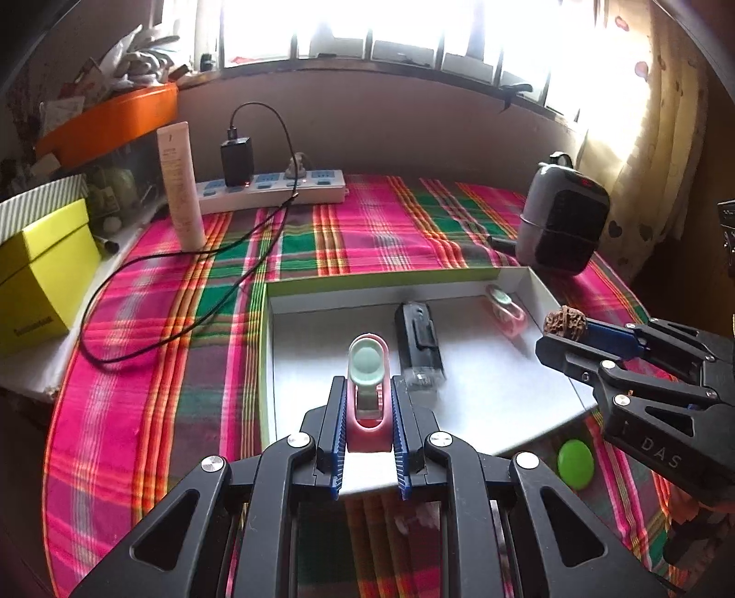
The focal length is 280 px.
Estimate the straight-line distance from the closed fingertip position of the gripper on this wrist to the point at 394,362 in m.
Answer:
0.07

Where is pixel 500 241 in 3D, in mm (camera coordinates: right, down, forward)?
(171, -91, 328)

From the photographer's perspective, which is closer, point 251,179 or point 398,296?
point 398,296

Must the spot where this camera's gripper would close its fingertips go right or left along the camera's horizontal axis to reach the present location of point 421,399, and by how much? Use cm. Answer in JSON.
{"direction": "right", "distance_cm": 3.7}

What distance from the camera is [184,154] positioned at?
202mm

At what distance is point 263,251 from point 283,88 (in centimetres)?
35.5

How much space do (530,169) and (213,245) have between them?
0.68 metres

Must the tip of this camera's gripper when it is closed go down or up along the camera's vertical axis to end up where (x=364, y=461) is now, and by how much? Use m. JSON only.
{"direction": "down", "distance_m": 0.052}

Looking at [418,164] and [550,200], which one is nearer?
[550,200]

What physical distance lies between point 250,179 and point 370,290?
274 millimetres

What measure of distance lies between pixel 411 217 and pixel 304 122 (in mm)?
292

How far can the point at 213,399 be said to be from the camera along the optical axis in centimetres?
16.5

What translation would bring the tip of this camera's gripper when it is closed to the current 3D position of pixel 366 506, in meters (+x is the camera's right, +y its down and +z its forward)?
(0.000, 0.073, 0.001)

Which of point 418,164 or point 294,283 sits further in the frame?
point 418,164

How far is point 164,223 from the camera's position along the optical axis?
321 mm

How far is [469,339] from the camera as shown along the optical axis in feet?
0.72

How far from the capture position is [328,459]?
0.07 meters

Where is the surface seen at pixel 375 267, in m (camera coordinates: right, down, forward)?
(0.007, -0.044, 0.273)

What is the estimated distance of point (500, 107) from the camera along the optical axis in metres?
0.44

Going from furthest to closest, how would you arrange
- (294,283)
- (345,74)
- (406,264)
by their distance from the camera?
(345,74) → (406,264) → (294,283)

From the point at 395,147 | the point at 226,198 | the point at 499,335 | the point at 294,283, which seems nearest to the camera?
the point at 294,283

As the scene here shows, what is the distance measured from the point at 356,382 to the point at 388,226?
26.5 cm

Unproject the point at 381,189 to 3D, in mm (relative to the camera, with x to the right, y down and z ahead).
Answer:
(21, -195, 419)

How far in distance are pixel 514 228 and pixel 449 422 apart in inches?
13.43

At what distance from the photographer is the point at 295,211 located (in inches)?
13.45

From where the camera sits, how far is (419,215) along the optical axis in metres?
0.37

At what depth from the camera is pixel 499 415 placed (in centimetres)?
17.5
